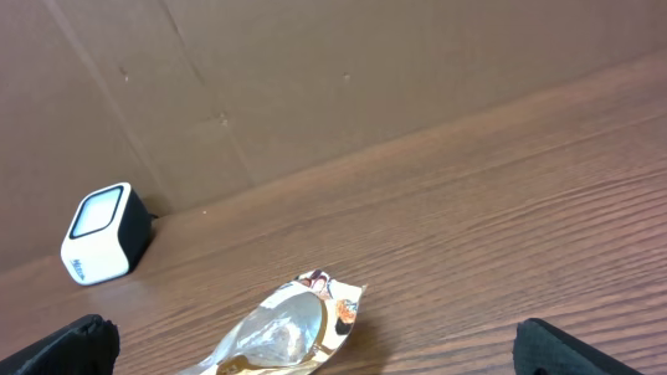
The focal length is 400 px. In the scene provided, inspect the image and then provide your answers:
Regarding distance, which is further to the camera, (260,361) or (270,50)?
(270,50)

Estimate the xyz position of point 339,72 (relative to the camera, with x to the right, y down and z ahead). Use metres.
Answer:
(0.008, -0.162, 0.569)

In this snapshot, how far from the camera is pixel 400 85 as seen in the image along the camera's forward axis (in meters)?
0.579

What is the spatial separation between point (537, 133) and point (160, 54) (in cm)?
50.3

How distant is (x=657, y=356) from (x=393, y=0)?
1.524ft

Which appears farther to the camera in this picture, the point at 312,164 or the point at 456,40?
the point at 312,164

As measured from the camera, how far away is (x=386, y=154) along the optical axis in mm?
578

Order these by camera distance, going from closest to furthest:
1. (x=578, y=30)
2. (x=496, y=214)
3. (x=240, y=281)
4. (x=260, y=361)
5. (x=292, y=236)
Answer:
(x=260, y=361)
(x=496, y=214)
(x=240, y=281)
(x=292, y=236)
(x=578, y=30)

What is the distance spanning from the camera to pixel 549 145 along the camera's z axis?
453 millimetres

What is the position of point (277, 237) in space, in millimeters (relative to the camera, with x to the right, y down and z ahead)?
(-68, 60, 484)

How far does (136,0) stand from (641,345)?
2.042ft

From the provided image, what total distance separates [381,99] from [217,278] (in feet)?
1.099

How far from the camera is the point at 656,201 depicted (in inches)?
12.99

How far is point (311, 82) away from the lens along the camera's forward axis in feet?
1.885

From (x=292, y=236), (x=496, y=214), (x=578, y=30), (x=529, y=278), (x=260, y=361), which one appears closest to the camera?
(x=260, y=361)

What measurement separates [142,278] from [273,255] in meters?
0.192

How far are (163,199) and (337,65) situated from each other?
0.357m

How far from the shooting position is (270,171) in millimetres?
638

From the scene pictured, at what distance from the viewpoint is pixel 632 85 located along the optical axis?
0.508 metres

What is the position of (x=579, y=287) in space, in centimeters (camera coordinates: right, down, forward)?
(17.3, 7.0, 28.5)

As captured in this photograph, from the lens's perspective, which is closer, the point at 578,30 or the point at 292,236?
the point at 292,236

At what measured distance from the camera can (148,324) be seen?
42.0 cm

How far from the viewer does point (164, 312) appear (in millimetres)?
431
